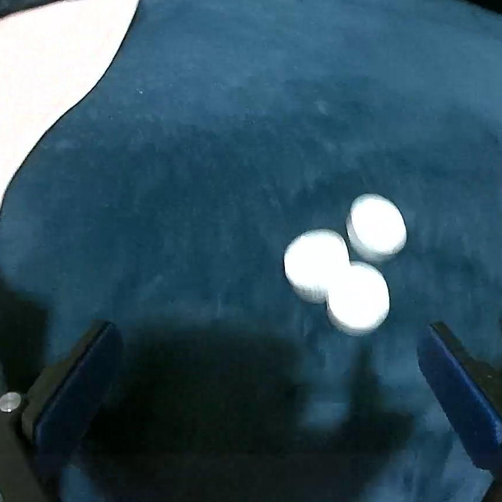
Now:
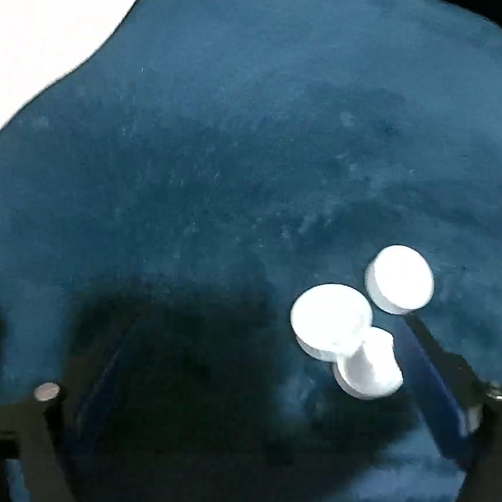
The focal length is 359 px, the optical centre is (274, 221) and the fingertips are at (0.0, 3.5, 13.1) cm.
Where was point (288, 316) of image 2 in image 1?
[283, 268]
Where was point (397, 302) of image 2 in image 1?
[375, 246]
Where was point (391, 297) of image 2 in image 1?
[369, 242]
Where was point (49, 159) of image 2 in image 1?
[73, 171]
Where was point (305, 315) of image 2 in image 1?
[294, 261]
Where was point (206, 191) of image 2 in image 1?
[206, 178]
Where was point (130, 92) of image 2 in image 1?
[134, 109]
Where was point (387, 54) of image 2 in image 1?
[356, 44]
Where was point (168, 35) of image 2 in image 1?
[160, 58]
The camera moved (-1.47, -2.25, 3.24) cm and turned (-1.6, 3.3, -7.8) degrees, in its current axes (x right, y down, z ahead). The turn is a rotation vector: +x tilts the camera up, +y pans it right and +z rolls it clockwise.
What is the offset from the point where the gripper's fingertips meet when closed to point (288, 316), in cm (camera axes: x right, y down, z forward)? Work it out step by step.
In image 1: (283, 268)
Lens distortion: small
Corrected for the turn = (283, 268) rotated by (1.6, -3.3, 7.8) degrees = (257, 257)
Disparity in y = 257 - 316 = -59 px
Pixels from centre = 257 - 221 = 36 px
Depth = (focal length * move down - pixels from centre * move ahead) / disparity = (359 * (-2.25) - 36 * 3.24) / (-59) = (-807.75 - 116.64) / (-59) = -924.39 / (-59) = 15.7 cm
Right of the camera = (x - centre x) * depth / focal length = (288 - 274) * 15.7 / 359 = 0.6 cm
Down from the camera = (y - centre y) * depth / focal length = (316 - 221) * 15.7 / 359 = 4.2 cm
From the fingertips = (right, down, depth) - fingertips = (0.6, 4.2, 15.7) - (0.0, 3.5, 13.1) = (0.6, 0.7, 2.6) cm
Between the fingers? no
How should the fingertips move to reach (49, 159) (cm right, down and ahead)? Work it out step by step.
In image 1: (73, 171)
Lens distortion: large, but it has little effect on this depth
Corrected for the turn = (73, 171) rotated by (1.6, -3.3, 7.8) degrees = (54, 129)
Disparity in y = 129 - 159 = -30 px
Pixels from centre = 129 - 221 = -92 px
Depth = (focal length * move down - pixels from centre * move ahead) / disparity = (359 * (-2.25) - (-92) * 3.24) / (-30) = (-807.75 - (-298.08)) / (-30) = -509.67 / (-30) = 17.0 cm
Right of the camera: about -12.6 cm
Down from the camera: about -3.5 cm
From the fingertips = (right, down, depth) - fingertips = (-12.6, -3.5, 17.0) - (0.0, 3.5, 13.1) = (-12.6, -7.0, 3.9) cm
Between the fingers? no
